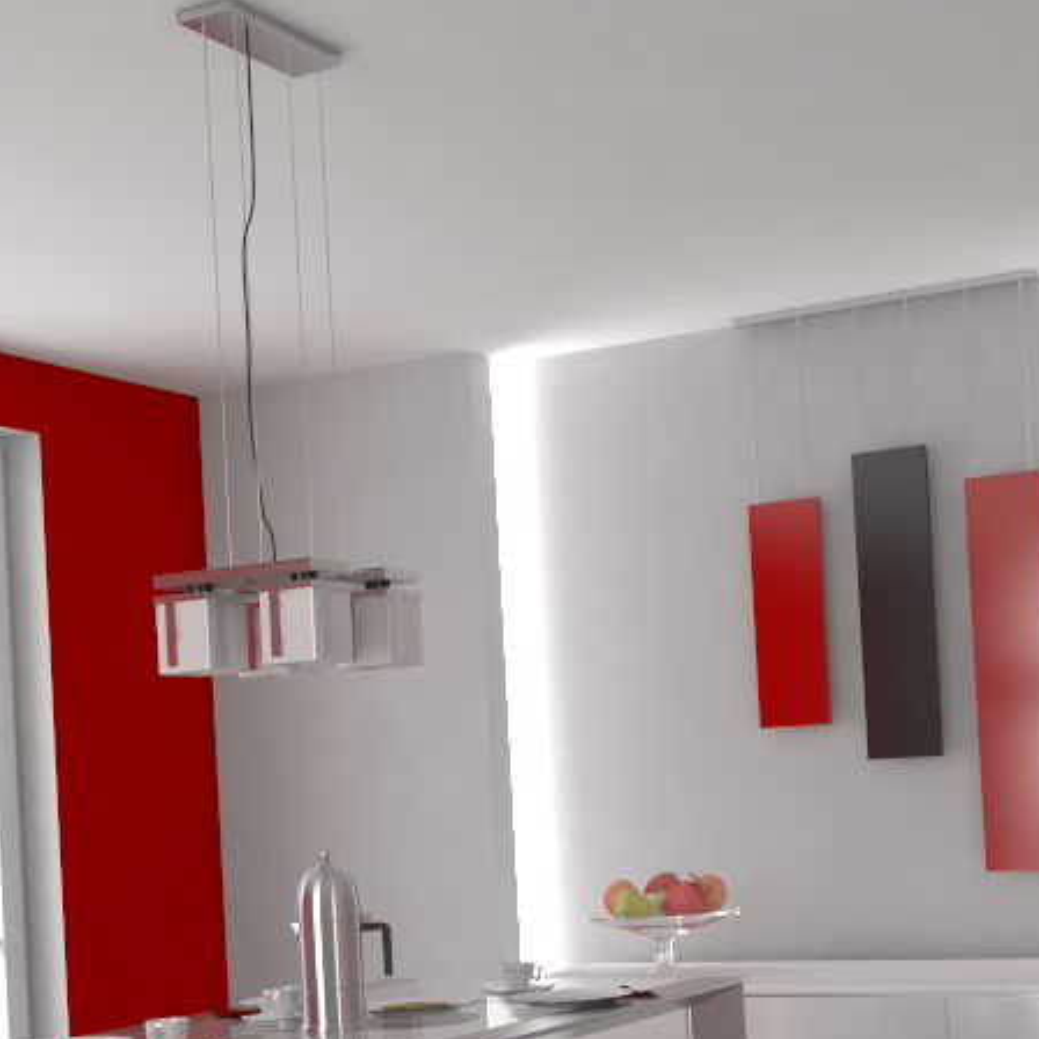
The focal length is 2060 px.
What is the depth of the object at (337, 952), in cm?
330.6
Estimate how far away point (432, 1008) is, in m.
3.468
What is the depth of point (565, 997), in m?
3.478
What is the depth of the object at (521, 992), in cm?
369.7
